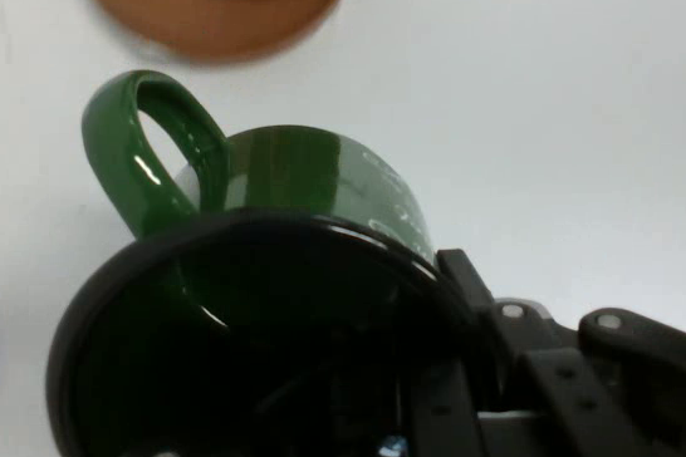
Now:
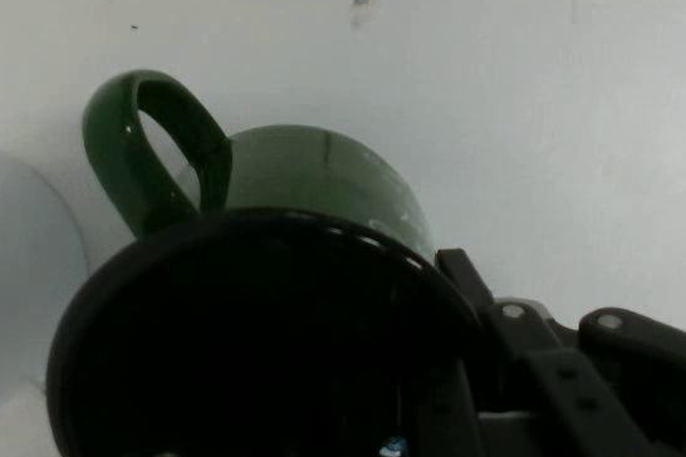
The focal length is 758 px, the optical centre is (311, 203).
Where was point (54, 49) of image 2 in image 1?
[13, 201]
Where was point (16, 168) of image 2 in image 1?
out of view
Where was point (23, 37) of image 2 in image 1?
out of view
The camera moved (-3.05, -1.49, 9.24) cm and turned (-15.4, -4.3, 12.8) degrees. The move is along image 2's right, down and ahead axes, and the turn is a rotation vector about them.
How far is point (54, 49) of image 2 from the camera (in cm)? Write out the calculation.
Match in image 1: (13, 201)
Lens distortion: small
Corrected for the turn = (13, 201) rotated by (15.4, 4.3, -12.8) degrees = (54, 58)
Parallax in y = 58 - 49 = 9 px, too small to triangulate
Depth: about 30.0 cm
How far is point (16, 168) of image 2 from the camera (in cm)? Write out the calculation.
Match in image 1: out of view, so can't triangulate
Depth: about 30.1 cm
